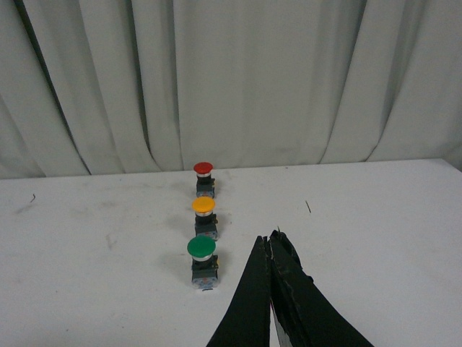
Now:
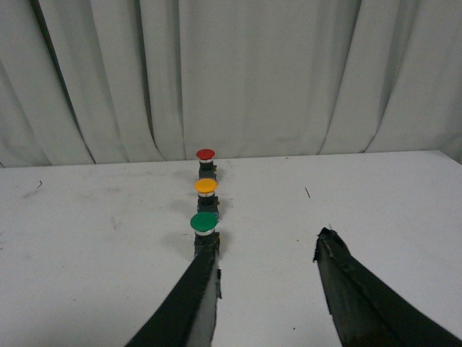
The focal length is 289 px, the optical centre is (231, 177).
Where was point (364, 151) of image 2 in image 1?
[365, 160]
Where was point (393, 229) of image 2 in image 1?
[396, 248]
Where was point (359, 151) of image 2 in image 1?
[360, 160]
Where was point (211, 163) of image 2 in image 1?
[208, 176]
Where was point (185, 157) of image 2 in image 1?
[182, 168]
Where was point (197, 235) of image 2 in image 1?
[194, 260]
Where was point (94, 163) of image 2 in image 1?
[89, 174]
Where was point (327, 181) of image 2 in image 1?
[328, 193]
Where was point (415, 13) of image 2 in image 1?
[421, 20]
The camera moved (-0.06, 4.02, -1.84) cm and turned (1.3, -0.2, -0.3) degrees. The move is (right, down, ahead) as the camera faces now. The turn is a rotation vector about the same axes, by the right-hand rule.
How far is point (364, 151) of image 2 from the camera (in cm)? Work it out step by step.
In image 1: (365, 160)
Lens distortion: small
Corrected for the turn = (365, 160) rotated by (-1.3, 0.2, 0.3) degrees = (366, 167)
Parallax in y = 167 - 151 = 16 px
Pixels from centre = 167 - 177 = -10 px
Depth = (focal length × move down - pixels from centre × move ahead) / parallax = (289 × 4.02 - (-10) × (-1.84)) / 16 = (1161.78 - 18.4) / 16 = 1143.38 / 16 = 71.5 cm
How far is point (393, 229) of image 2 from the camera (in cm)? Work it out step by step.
In image 1: (396, 248)
Lens distortion: small
Corrected for the turn = (396, 248) rotated by (-1.3, 0.2, 0.3) degrees = (398, 256)
Parallax in y = 256 - 229 = 27 px
Pixels from centre = 256 - 177 = 79 px
Depth = (focal length × move down - pixels from centre × move ahead) / parallax = (289 × 4.02 - 79 × (-1.84)) / 27 = (1161.78 - (-145.36)) / 27 = 1307.14 / 27 = 48.4 cm
